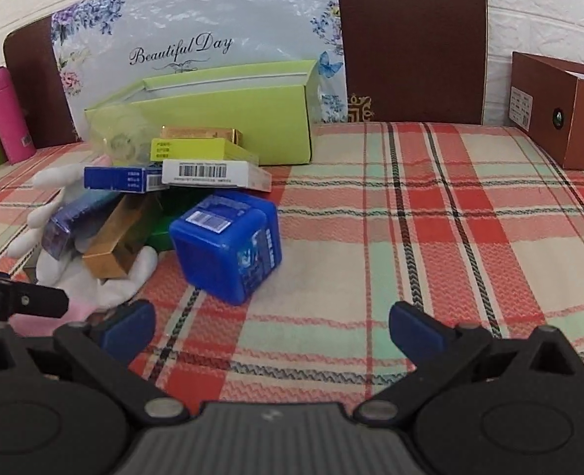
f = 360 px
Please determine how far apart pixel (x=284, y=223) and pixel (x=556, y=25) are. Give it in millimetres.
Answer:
It's about 515 millimetres.
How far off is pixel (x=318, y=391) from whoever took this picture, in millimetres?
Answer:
It's 183 millimetres away.
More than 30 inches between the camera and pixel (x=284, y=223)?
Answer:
no
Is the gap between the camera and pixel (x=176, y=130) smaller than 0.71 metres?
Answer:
yes
